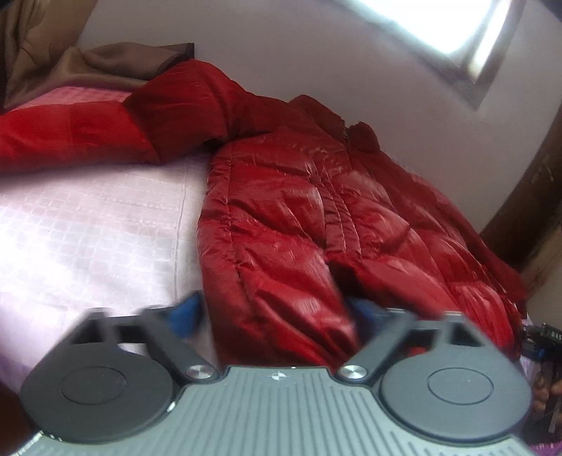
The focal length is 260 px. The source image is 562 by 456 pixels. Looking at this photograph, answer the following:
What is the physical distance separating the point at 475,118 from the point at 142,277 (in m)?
1.049

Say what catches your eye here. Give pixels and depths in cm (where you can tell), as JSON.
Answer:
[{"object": "pink checked sheet", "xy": [87, 228], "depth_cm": 16.2}, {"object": "red pillow", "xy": [70, 133]}, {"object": "shiny red quilted puffer jacket", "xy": [316, 218]}, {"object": "window", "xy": [438, 25]}]

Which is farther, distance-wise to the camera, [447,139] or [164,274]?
[447,139]

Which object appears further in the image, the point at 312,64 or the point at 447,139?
the point at 447,139

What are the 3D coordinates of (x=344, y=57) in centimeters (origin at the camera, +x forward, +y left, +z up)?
(57.1, -17.3, 47.5)

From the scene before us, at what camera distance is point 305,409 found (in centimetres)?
4.7

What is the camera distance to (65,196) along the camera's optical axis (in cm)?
17.0

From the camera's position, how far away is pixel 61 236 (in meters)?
0.145

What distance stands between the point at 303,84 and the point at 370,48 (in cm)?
22.0

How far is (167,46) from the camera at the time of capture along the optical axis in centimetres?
49.6

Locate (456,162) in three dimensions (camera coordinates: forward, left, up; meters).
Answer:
(0.795, -0.661, 0.268)

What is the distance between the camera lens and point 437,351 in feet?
0.203

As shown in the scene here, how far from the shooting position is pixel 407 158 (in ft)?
2.554

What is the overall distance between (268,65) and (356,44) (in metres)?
0.249

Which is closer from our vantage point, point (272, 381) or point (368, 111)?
point (272, 381)

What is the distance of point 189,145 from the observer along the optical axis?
25.6cm

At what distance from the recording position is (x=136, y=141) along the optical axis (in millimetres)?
230

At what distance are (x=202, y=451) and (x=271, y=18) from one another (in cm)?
74.3
